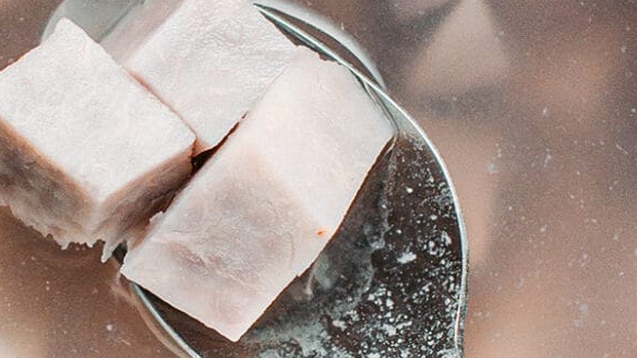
<question>please estimate depth for the pale purple taro piece near (264,199)
Tell me briefly.</question>
<answer>About 30.1 cm from the camera.</answer>
<question>Find the distance between pixel (545,118) and the camera. Tell me briefly.</question>
<answer>Looks like 32.9 cm.</answer>
<question>20 cm — is pixel (98,306) closer than that to the camera?</question>
<answer>No</answer>
<question>Find the distance between pixel (429,154) and the camera. Tell me briefly.</question>
<answer>32.3 cm.</answer>
<question>How far does pixel (103,275) lie from the point of view of this shot? Tell me briefly.</question>
<answer>32.6 cm or so.</answer>
